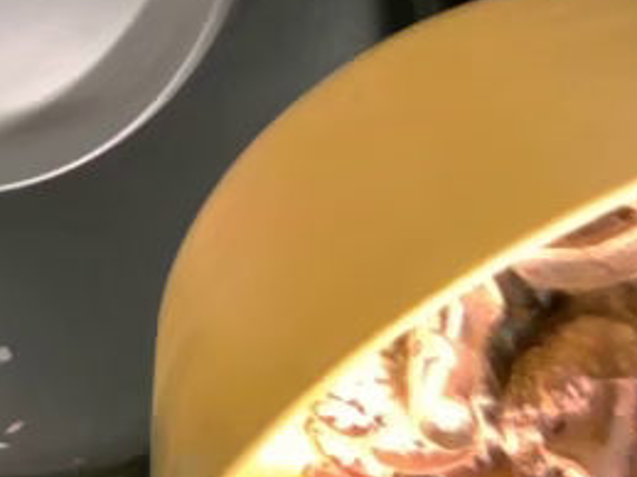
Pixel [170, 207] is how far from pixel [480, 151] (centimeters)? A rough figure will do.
19 cm
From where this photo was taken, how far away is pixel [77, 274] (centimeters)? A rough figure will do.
27 cm
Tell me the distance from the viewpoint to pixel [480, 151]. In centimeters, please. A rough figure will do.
8 cm
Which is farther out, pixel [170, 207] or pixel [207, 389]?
pixel [170, 207]
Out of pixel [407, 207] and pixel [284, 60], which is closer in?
pixel [407, 207]
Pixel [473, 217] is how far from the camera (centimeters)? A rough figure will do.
7 cm
